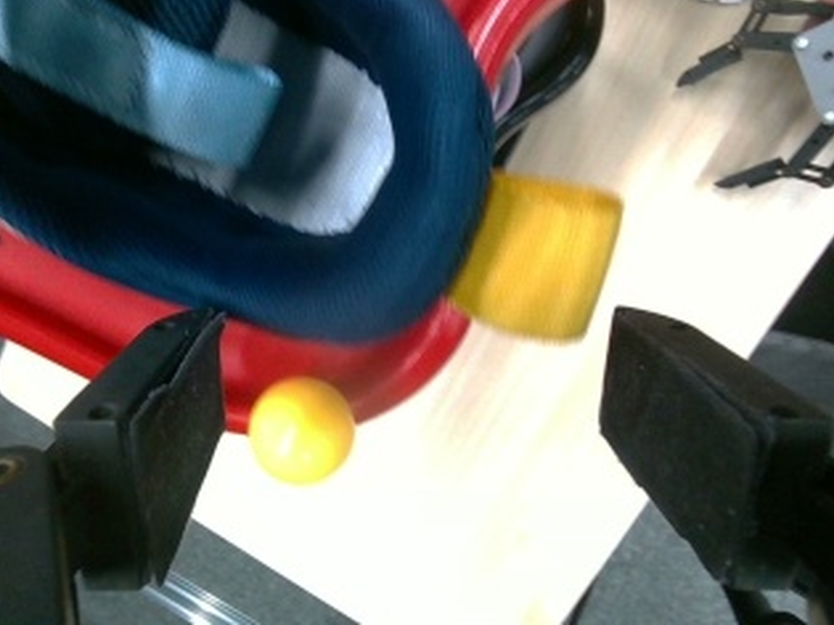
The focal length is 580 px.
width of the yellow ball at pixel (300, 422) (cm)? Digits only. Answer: 3.0
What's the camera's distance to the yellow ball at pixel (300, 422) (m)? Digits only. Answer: 0.159
